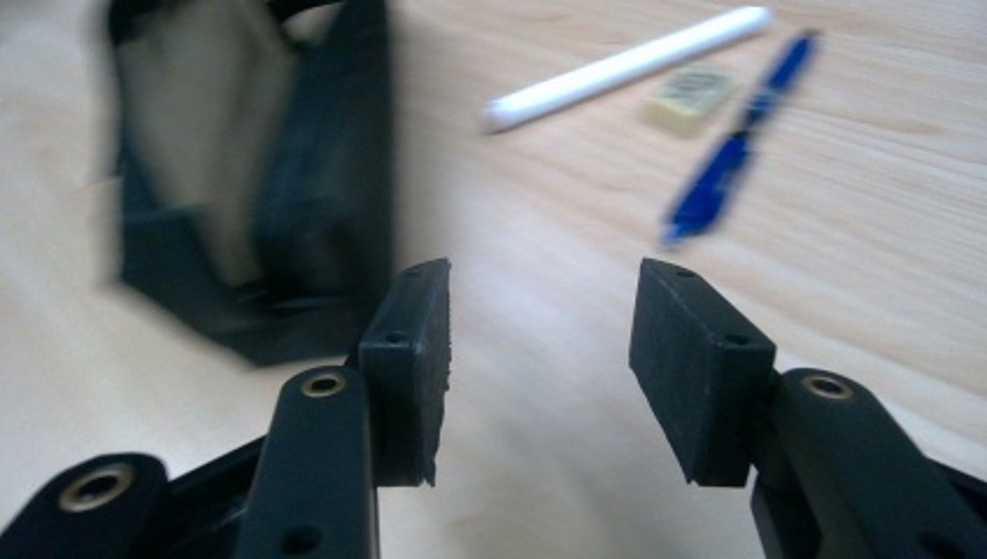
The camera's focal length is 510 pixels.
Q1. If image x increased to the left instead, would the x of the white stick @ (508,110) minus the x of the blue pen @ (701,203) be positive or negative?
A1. positive

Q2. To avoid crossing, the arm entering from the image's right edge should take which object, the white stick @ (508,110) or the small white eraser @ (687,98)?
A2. the small white eraser

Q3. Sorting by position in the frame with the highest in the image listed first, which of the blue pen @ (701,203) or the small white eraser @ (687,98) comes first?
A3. the small white eraser

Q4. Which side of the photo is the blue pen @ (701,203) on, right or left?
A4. right

